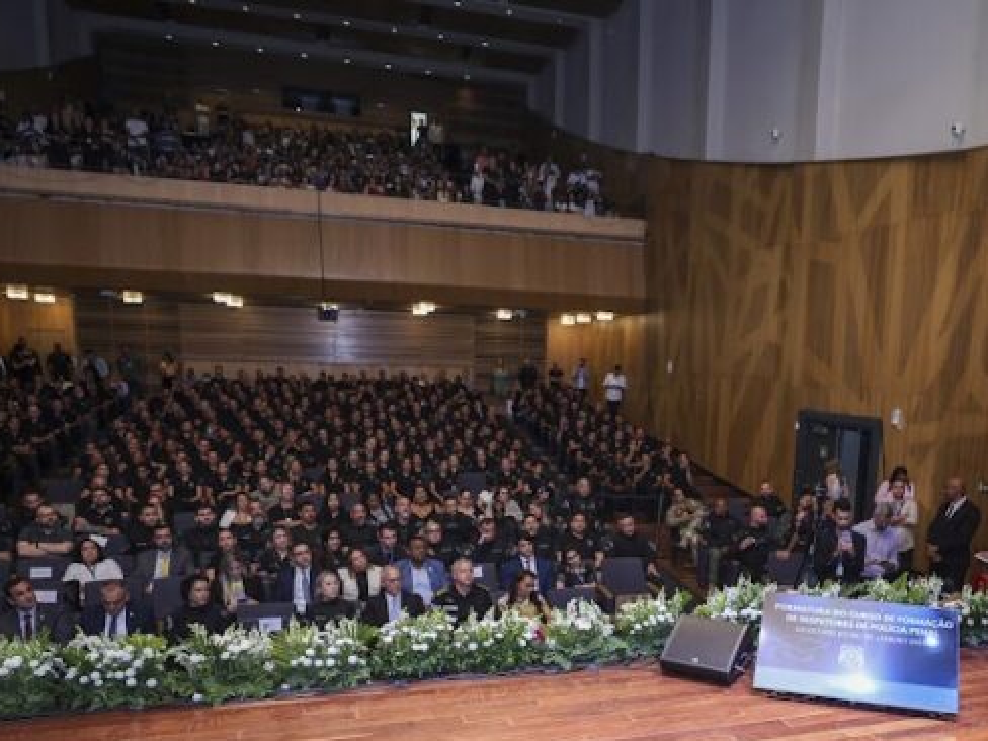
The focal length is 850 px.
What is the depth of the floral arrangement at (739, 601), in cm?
439.5
